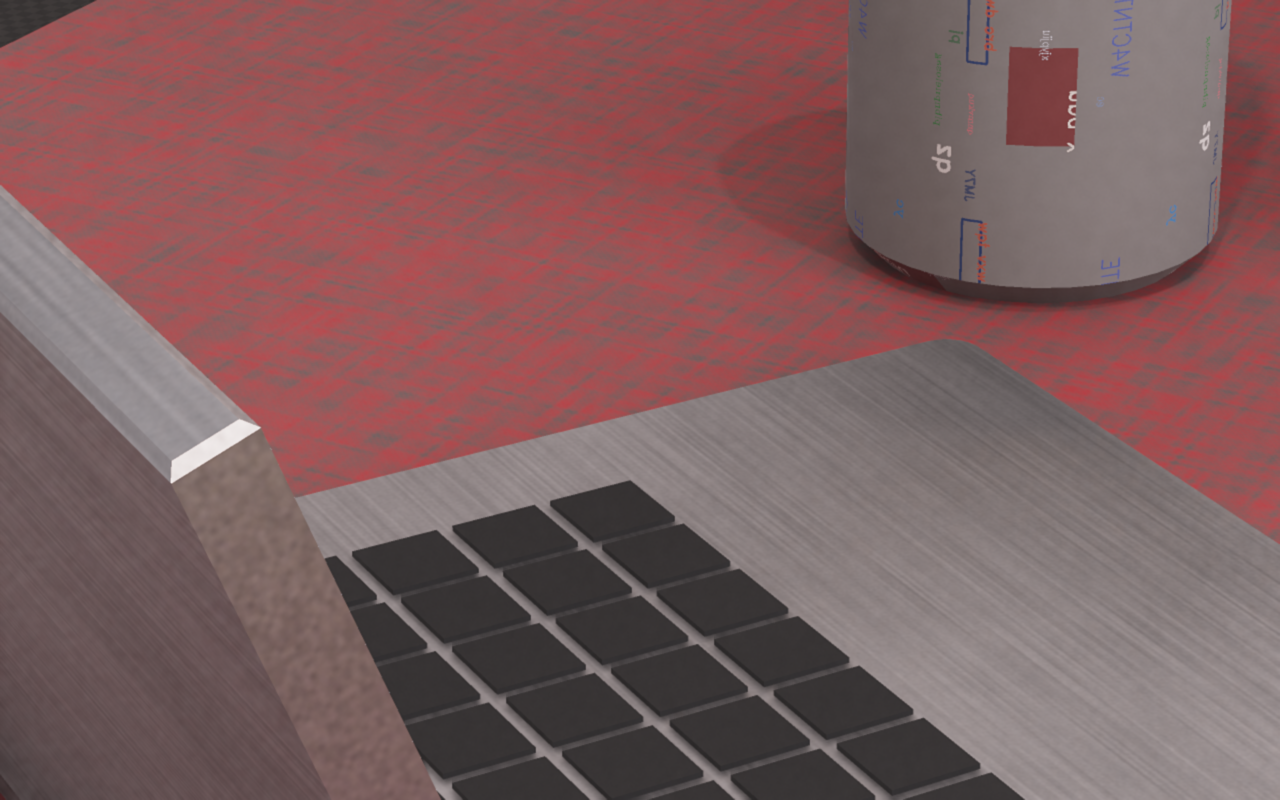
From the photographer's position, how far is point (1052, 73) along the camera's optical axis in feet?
2.468

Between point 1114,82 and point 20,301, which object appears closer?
point 20,301

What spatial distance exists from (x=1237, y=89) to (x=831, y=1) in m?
0.109

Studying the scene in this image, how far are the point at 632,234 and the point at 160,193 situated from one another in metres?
0.105

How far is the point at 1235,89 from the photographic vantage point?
0.887 meters

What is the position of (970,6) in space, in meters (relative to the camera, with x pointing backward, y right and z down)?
(-0.751, 0.064, -0.076)

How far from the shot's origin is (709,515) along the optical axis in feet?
2.201

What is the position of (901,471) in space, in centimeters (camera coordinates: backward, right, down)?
(-68.6, 4.6, 1.3)

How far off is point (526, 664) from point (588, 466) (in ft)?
0.241

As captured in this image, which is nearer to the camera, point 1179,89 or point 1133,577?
point 1133,577

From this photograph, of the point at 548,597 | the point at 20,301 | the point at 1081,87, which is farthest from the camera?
the point at 1081,87

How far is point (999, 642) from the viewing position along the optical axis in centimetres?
63.0

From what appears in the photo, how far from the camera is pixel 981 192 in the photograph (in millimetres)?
766

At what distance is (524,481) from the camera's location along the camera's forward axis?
2.241ft

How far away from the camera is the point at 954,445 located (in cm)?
69.5

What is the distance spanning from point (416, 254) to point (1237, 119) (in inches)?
7.68

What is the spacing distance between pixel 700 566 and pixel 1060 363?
130 millimetres

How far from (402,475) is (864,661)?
10.3 centimetres

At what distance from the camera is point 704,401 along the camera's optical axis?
712 millimetres

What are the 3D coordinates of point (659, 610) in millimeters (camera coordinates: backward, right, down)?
(-640, 3, 35)

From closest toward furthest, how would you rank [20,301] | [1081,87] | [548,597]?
[20,301]
[548,597]
[1081,87]

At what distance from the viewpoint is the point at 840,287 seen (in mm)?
788

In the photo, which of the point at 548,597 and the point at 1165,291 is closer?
the point at 548,597
